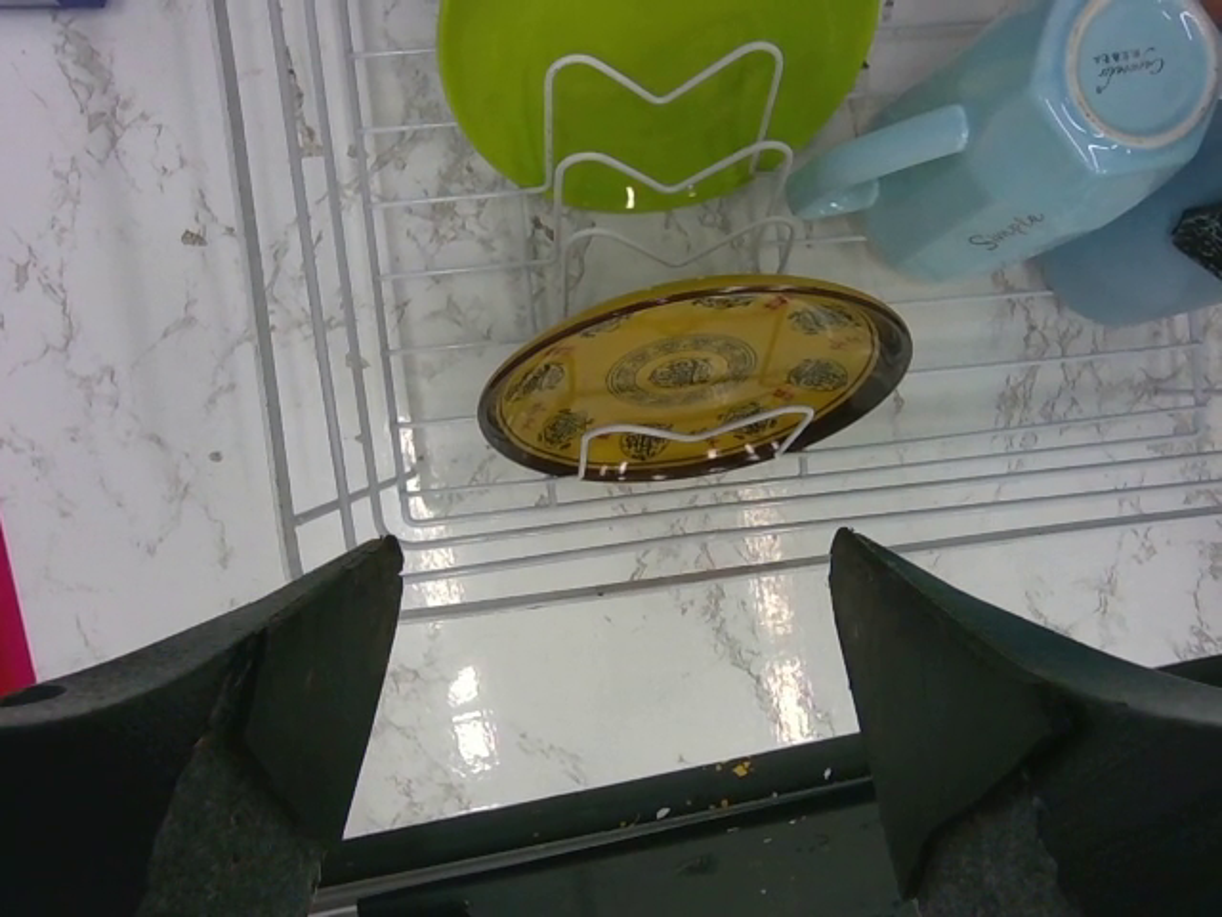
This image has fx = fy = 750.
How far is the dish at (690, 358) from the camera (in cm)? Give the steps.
Physical span ≈ 14.4 cm
Opposite edges: (477, 411), (909, 344)
Span in the image = √((909 - 477)² + (411 - 344)²) = 437 px
Depth = focal length · physical span / span in the image = 750 · 14.4 / 437 = 24.7 cm
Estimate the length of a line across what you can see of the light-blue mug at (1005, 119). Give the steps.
Physical span ≈ 7.0 cm
Opposite edges: (958, 57), (1088, 230)
Span in the image = √((1088 - 958)² + (230 - 57)²) = 216 px
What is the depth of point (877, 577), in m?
0.12
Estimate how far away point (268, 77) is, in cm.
31.7
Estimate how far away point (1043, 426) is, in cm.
36.0
